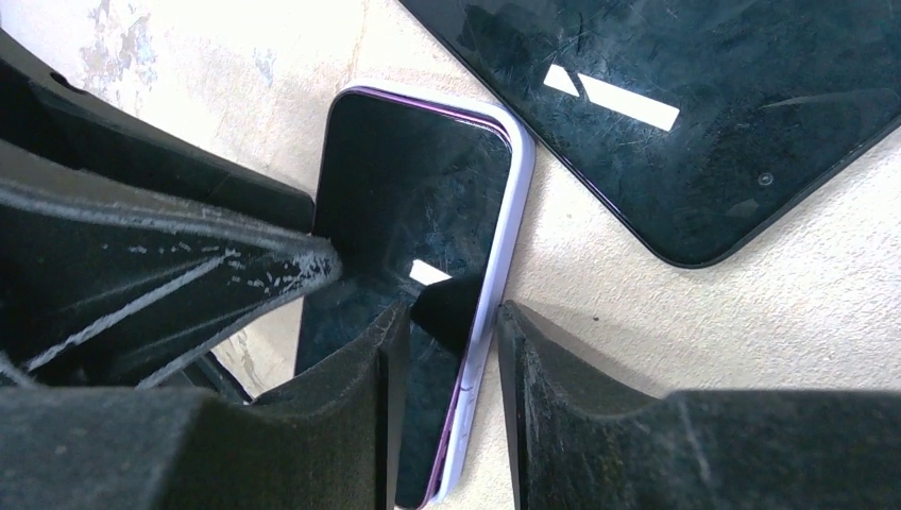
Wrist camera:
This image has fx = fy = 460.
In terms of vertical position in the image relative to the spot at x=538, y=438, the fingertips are further up.
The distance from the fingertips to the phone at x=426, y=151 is 5 centimeters.
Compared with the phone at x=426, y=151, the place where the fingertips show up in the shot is lower.
